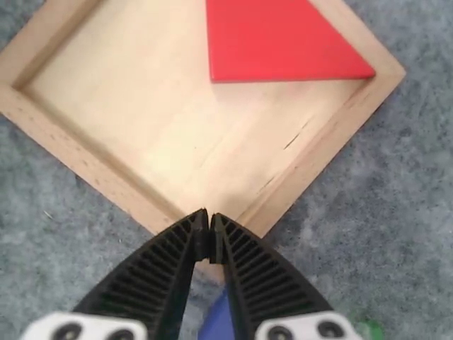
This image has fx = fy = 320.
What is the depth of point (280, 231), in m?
0.15
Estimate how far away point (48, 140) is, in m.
0.12
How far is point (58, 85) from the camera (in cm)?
12.7
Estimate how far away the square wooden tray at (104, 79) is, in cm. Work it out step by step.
Physical span ~ 14.3 cm
Edges: (8, 118), (367, 118)
Apparent span = 367 - 8 = 359 px
Depth = focal length * physical span / apparent span = 320 * 14.3 / 359 = 12.7 cm
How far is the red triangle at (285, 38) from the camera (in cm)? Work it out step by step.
Physical span ~ 5.5 cm
Edges: (208, 40), (343, 38)
Apparent span = sqrt((343 - 208)**2 + (40 - 38)**2) = 135 px
Depth = focal length * physical span / apparent span = 320 * 5.5 / 135 = 13.0 cm
